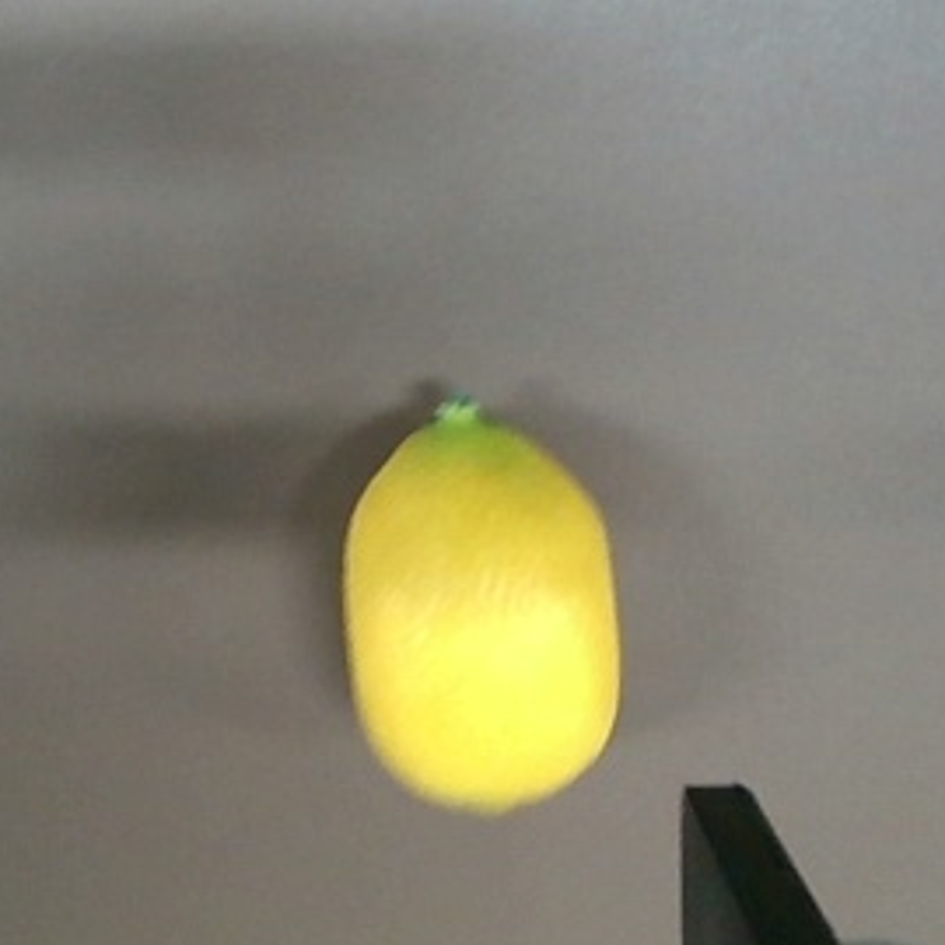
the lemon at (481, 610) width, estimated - 6 centimeters.
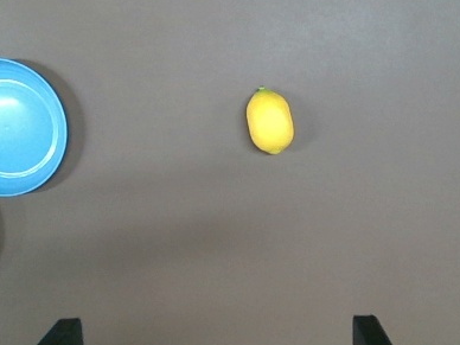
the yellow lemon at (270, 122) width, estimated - 6 centimeters.
